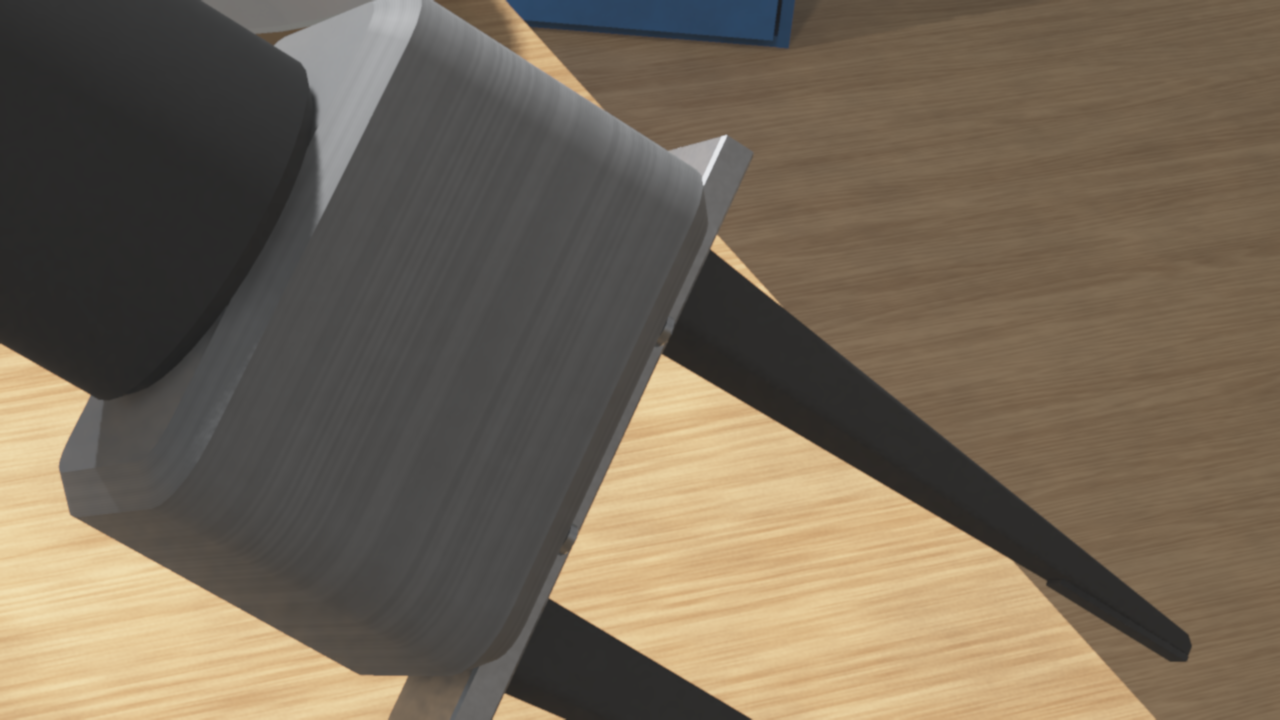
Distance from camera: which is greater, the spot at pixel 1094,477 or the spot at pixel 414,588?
the spot at pixel 1094,477
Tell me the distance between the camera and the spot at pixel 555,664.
53.1 cm
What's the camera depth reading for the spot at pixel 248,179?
49.6 cm
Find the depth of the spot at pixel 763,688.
81.6 cm
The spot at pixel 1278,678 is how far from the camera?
235.9 cm
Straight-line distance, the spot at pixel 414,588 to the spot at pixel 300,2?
58.0 cm
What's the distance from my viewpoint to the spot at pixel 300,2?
106.5 cm
